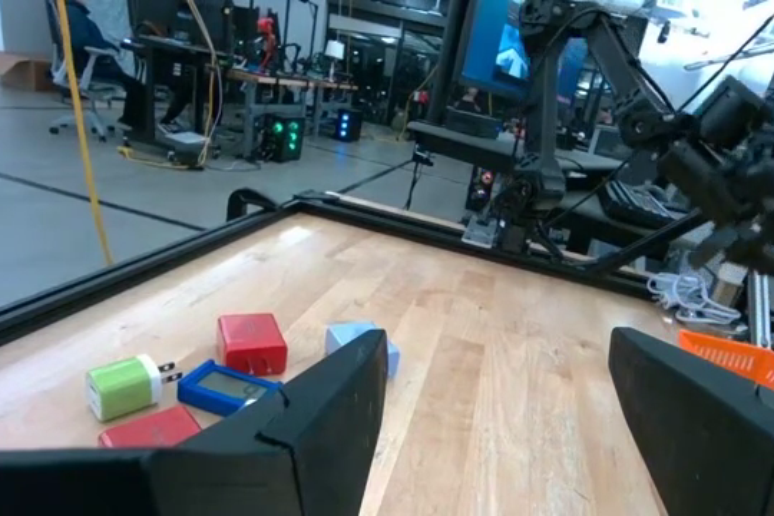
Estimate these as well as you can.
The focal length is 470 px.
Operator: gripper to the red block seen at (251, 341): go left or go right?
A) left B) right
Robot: A
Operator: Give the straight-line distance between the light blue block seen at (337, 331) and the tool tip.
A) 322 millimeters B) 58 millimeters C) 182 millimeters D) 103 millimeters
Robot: A
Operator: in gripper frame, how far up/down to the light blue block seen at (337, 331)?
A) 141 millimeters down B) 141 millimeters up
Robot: A
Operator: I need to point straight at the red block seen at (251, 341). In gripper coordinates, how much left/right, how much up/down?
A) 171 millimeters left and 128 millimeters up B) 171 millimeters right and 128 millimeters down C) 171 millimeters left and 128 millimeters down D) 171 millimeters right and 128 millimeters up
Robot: C
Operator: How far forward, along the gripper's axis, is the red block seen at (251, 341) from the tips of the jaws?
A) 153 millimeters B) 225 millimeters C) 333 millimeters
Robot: B
